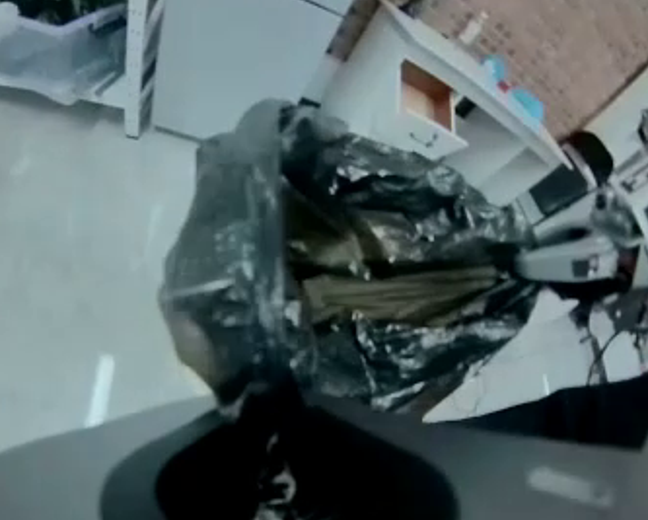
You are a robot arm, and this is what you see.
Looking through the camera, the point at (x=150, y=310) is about 78 cm away.
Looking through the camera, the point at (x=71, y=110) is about 87 cm away.
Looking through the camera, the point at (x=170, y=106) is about 93 cm away.
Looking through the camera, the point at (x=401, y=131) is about 103 cm away.
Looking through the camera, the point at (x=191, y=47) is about 76 cm away.
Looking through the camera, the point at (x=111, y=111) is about 97 cm away.
